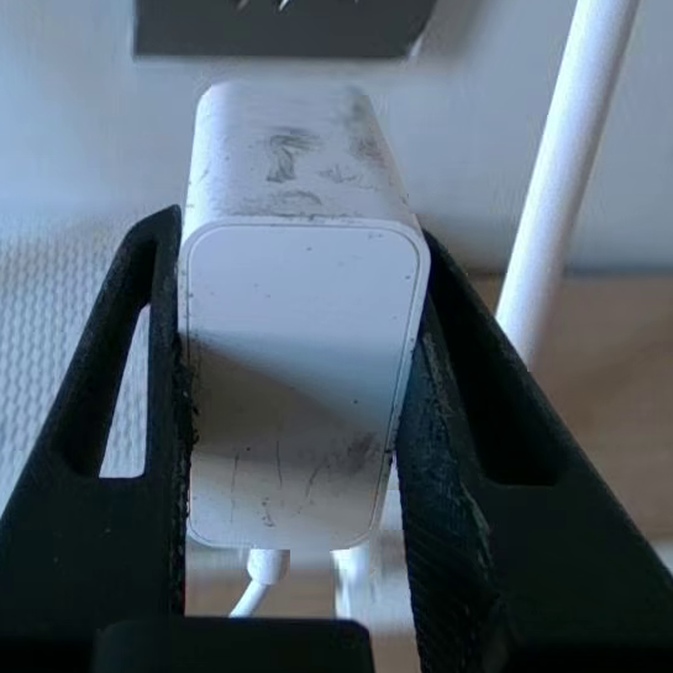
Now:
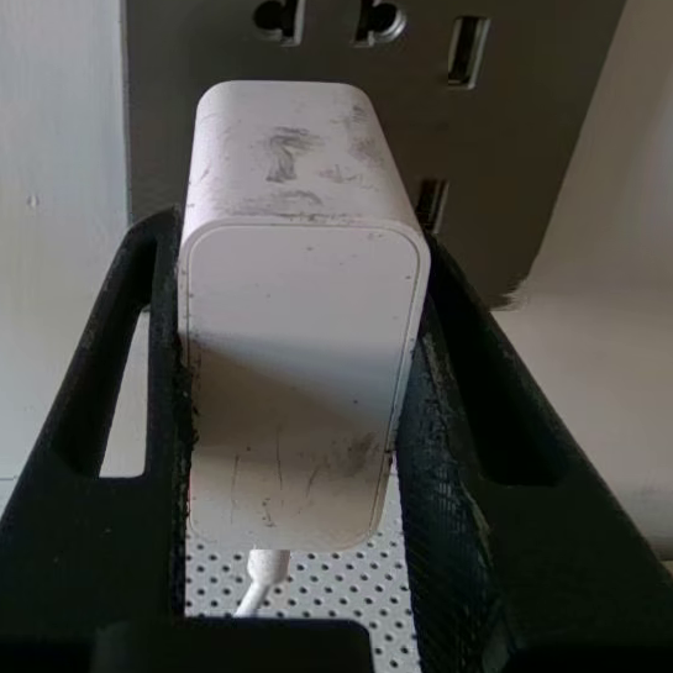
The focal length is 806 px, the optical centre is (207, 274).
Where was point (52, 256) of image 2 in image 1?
[70, 11]
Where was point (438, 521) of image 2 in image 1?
on the gripper
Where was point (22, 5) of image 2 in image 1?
out of view
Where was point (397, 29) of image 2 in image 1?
out of view
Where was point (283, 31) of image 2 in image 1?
out of view
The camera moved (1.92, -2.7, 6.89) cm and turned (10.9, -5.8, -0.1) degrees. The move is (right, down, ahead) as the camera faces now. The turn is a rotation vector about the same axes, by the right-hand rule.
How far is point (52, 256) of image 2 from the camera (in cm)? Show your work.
Same point in image 1: (70, 11)
Lens distortion: small
With the camera's turn undone = (70, 11) rotated by (-10.9, 5.8, 0.1) degrees = (157, 175)
Parallax in x = 157 - 52 = 105 px
Pixels from centre = 157 - 207 = -50 px
Depth = (focal length × move right - pixels from centre × move ahead) / parallax = (806 × 1.92 - (-50) × 6.89) / 105 = (1547.52 - (-344.5)) / 105 = 1892.02 / 105 = 18.0 cm
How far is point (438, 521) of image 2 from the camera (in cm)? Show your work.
Same point in image 1: it moves with the camera, so can't triangulate
Estimated depth ≈ 8.7 cm
